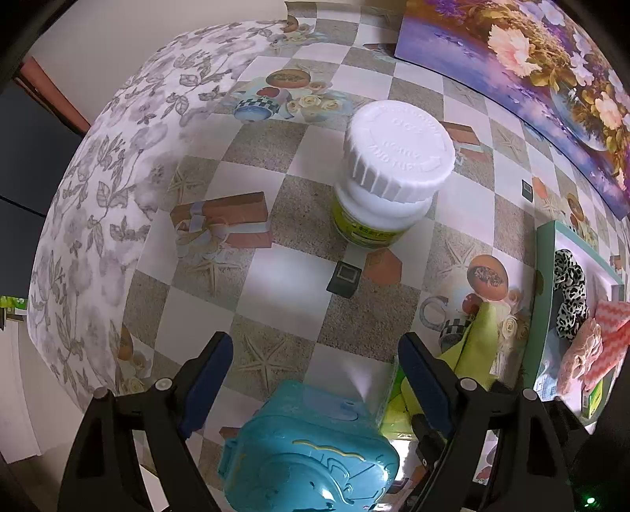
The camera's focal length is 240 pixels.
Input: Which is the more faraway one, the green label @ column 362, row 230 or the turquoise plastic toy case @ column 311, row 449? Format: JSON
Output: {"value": "green label"}
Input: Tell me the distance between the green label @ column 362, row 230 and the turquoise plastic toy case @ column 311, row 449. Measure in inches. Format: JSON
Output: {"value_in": 4.6}
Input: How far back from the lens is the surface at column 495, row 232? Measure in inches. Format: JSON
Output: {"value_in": 7.1}
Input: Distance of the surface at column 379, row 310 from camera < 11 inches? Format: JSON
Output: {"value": true}
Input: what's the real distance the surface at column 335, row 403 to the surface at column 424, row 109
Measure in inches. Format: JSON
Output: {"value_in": 11.6}
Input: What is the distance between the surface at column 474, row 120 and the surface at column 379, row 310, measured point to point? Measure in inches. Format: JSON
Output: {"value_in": 10.1}
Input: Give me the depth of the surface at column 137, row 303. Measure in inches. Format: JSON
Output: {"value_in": 7.2}
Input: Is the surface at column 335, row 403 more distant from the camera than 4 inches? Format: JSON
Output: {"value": true}
